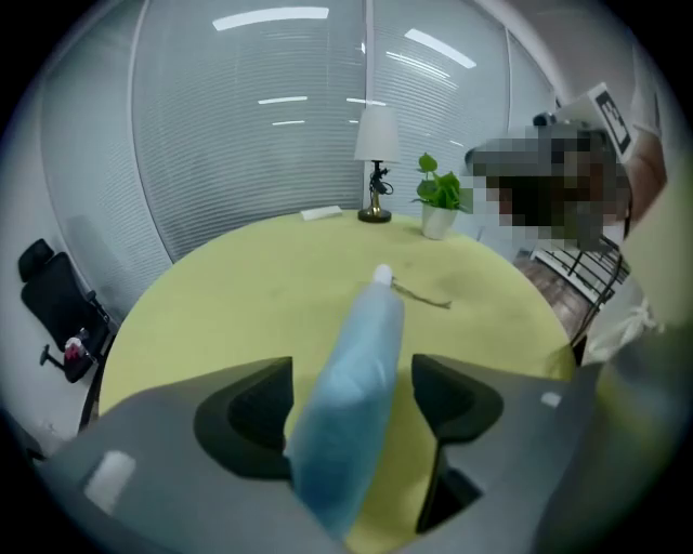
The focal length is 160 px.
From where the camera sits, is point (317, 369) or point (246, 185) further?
point (246, 185)

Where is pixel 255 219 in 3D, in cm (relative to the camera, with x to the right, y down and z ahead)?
(-43.6, -27.0, 67.7)

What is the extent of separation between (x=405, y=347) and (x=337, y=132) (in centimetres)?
80.0

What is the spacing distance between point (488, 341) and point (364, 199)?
28.57 inches

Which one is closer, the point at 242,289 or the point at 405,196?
the point at 242,289

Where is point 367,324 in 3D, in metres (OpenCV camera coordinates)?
(0.019, 0.049, 0.163)

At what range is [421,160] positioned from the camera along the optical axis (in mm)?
377

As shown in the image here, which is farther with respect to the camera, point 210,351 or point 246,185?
point 246,185

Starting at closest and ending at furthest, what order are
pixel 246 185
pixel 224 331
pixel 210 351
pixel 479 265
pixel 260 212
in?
1. pixel 210 351
2. pixel 224 331
3. pixel 479 265
4. pixel 246 185
5. pixel 260 212

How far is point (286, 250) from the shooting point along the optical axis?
39.6cm

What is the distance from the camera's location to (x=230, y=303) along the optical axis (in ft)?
0.81

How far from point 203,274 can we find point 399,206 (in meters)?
0.90

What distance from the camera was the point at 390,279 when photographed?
0.812 feet

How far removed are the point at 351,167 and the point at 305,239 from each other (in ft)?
1.53

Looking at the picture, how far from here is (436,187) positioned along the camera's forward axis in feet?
1.25

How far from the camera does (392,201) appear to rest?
81.8 centimetres

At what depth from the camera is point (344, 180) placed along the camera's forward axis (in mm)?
689

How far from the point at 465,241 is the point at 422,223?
0.16 metres

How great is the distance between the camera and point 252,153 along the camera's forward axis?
20.33 inches

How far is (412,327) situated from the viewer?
211mm

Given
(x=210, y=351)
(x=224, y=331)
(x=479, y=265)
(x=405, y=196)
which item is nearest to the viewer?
(x=210, y=351)

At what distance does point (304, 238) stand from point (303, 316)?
28.9 centimetres

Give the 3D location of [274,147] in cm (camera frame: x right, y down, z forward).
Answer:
(-30.4, -53.0, 53.1)
